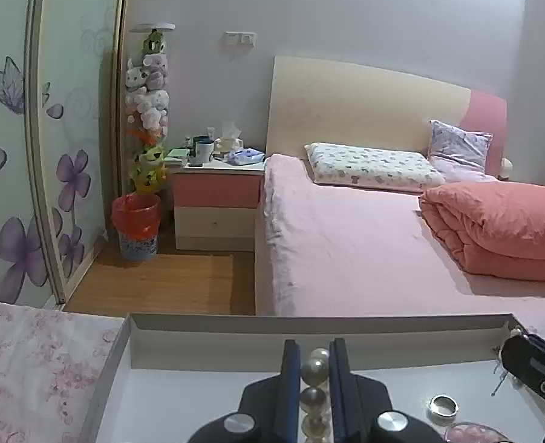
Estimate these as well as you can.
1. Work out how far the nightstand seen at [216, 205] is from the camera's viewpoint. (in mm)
1844 millimetres
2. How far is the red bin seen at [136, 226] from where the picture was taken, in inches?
68.5 inches
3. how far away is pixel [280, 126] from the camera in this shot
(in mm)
1982 millimetres
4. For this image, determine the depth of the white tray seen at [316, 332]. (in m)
0.265 metres
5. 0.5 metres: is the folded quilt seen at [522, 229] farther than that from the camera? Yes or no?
yes
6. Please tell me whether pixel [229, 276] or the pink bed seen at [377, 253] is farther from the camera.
pixel [229, 276]
